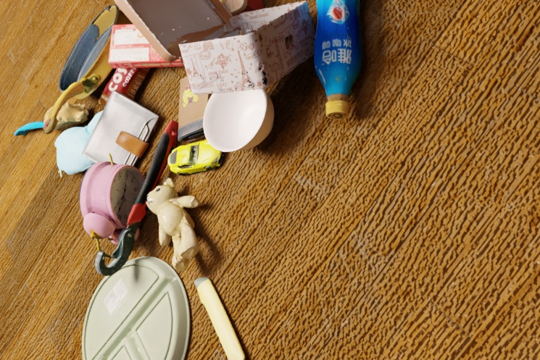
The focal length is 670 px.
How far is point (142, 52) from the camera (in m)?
1.149
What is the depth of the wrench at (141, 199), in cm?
105.9
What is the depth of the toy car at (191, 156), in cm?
104.7
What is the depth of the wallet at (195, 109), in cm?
108.1
